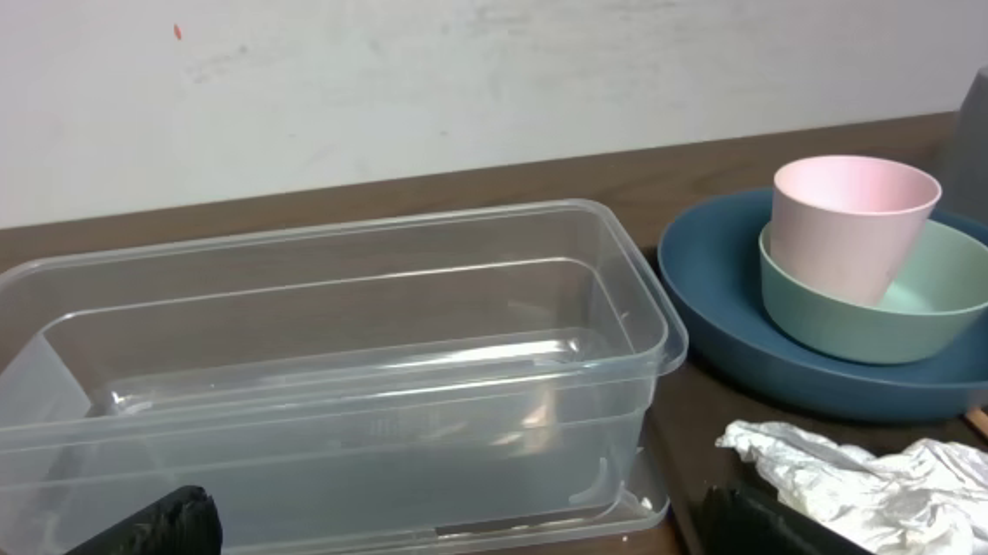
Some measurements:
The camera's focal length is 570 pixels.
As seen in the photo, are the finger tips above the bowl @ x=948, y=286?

No.

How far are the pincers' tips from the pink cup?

288 millimetres.

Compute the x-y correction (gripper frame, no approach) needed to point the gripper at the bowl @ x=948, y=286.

Right: 276 millimetres and down: 52 millimetres.

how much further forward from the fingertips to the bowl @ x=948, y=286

219 millimetres.

